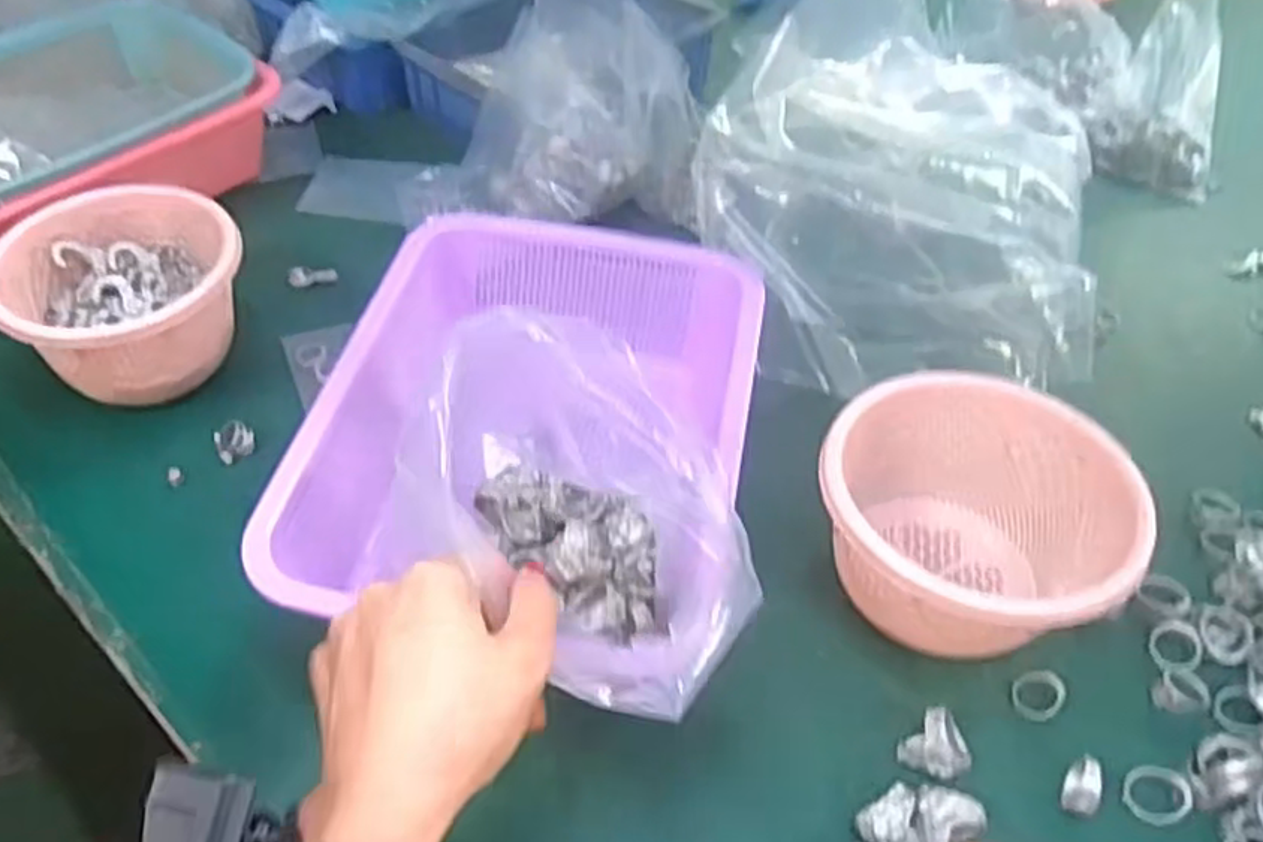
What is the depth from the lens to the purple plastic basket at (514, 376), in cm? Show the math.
Edges: (282, 456), (758, 603)
Physical size parallel to the image plane ≈ 28.7 cm
Apparent size = √((758 - 282)² + (603 - 456)²) = 498 px
Focal length ≈ 950 px
Depth = focal length × physical size / apparent size = 950 × 28.7 / 498 = 54.7 cm
